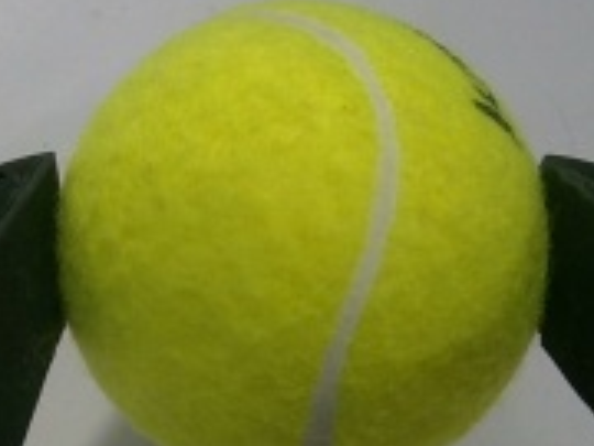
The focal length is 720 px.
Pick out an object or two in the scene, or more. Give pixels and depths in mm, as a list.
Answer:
- yellow tennis ball (301, 236): 66 mm

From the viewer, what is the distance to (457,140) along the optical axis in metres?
0.073

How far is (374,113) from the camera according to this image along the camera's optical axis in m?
0.070

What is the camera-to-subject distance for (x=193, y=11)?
8.85 inches

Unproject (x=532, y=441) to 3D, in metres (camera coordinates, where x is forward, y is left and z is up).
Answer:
(0.164, -0.054, -0.050)

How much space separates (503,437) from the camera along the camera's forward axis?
16.3cm

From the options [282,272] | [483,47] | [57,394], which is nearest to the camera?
[282,272]

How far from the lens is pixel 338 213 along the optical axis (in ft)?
0.218

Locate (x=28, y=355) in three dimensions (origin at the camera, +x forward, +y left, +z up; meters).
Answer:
(0.084, 0.033, -0.016)

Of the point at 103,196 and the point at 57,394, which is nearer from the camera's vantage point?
the point at 103,196

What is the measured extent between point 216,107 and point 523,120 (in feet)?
0.576

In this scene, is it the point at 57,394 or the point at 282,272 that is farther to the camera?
the point at 57,394

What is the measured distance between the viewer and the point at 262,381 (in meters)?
0.069

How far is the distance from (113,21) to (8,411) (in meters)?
0.160

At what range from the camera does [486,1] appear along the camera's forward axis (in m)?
0.259

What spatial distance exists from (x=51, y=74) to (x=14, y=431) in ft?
0.456

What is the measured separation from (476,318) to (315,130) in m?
0.025

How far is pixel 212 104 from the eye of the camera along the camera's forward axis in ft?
0.233
